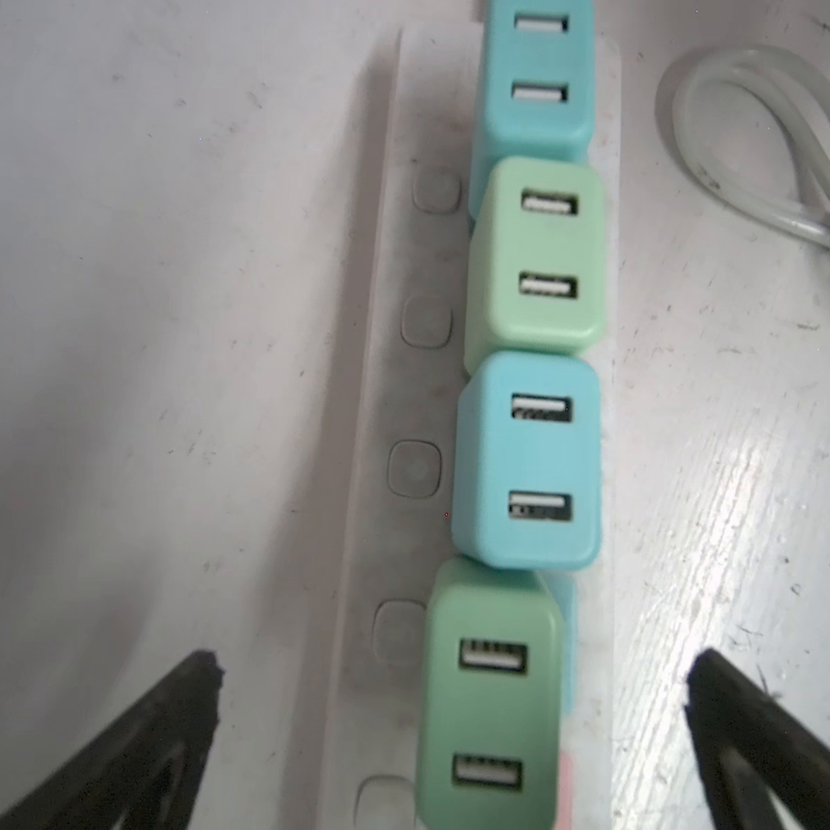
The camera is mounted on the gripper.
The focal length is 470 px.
Q: wrist camera: gripper needs up or down to point at the strip?
(1) down (2) up
A: 2
Q: wrist camera: gripper needs up or down to point at the blue plug at 527,460?
(1) down (2) up
A: 2
Q: With 100 millimeters more along my pointing direction, would I still be short of the strip?
(1) Yes (2) No
A: 2
Q: Would you need to slide right to line up with the blue plug at 527,460?
(1) No (2) Yes
A: 2
Q: The green plug at 491,689 sideways from the fingers: how far?
A: right: 8 millimeters
Q: Estimate depth: the green plug at 491,689.
(1) 84 millimeters (2) 51 millimeters (3) 139 millimeters
A: 1
Q: In the left-right direction, how far is the strip from the fingers?
A: left: 9 millimeters
